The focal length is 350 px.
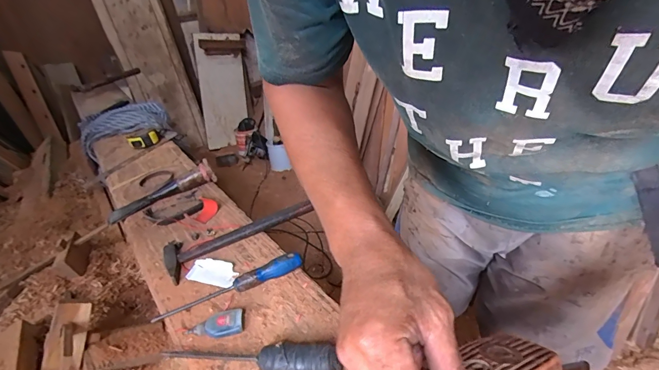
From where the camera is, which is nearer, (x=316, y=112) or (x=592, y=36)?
(x=592, y=36)

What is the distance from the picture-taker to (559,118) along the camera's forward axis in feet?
0.901

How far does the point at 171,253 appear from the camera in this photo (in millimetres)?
595

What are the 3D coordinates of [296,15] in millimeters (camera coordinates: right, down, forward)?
(-30, -153, 319)

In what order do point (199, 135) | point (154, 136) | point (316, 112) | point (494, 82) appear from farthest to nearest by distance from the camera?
point (199, 135) → point (154, 136) → point (316, 112) → point (494, 82)

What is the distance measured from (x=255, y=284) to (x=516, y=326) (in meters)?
0.454

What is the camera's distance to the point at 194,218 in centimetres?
70.9

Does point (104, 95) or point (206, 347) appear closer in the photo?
point (206, 347)

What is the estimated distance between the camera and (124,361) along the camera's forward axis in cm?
64.0

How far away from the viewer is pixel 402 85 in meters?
0.319

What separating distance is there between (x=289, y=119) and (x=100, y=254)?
0.826 meters

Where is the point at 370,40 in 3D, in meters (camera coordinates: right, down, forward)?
(0.035, -0.122, 0.299)

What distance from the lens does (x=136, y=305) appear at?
30.92 inches

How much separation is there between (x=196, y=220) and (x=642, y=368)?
1297 mm

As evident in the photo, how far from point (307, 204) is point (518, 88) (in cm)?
46.0

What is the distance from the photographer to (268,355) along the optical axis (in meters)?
0.407

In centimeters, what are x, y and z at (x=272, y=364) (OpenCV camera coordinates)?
(-6.5, 20.3, 39.9)

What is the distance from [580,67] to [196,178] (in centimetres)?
73.3

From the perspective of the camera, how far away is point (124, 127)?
1.199 metres

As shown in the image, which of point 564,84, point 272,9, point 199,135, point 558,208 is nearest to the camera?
point 564,84

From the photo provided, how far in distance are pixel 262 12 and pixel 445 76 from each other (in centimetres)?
18.6

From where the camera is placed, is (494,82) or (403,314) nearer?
(403,314)

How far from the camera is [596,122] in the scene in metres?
0.269
